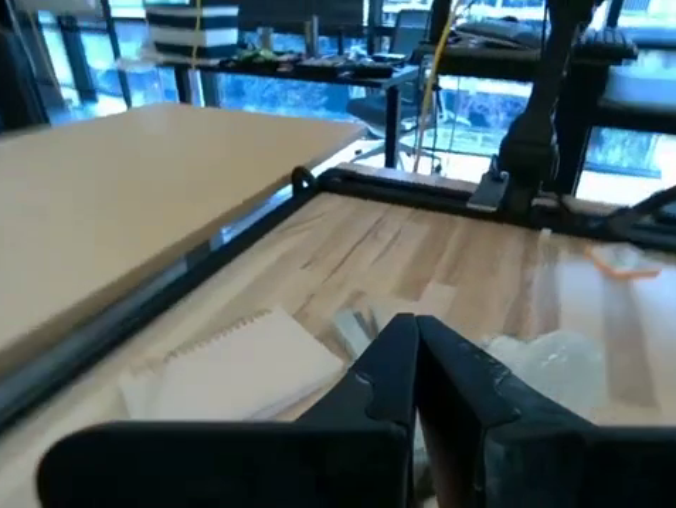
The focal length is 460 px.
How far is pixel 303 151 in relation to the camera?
104.5cm

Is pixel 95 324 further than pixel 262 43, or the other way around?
pixel 262 43

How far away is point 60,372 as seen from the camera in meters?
0.456

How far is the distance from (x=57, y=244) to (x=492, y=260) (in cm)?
62.1

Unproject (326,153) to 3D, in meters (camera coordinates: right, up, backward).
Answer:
(-0.023, 0.225, -1.042)

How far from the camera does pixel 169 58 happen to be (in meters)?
2.517

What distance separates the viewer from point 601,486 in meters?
0.034

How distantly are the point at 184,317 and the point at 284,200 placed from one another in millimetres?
365

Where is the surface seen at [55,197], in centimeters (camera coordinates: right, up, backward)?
(-47.3, 9.4, -80.5)

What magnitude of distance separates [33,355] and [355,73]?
2073 millimetres

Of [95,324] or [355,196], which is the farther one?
[355,196]

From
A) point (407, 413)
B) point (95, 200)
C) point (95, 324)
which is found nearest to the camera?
point (407, 413)

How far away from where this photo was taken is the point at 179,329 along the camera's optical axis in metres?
0.525

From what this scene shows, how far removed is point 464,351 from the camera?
8.2cm

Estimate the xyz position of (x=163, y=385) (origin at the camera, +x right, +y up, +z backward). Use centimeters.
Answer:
(-15.9, -12.0, -43.1)

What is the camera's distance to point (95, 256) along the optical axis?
0.637 m

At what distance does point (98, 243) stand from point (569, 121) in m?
1.122

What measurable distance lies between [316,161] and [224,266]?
431 millimetres

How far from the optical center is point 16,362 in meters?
0.469

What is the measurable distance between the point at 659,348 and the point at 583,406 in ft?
0.533

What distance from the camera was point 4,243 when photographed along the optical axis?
2.184ft

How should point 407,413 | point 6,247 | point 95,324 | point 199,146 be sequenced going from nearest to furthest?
point 407,413 → point 95,324 → point 6,247 → point 199,146

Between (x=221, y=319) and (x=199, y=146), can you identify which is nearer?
(x=221, y=319)
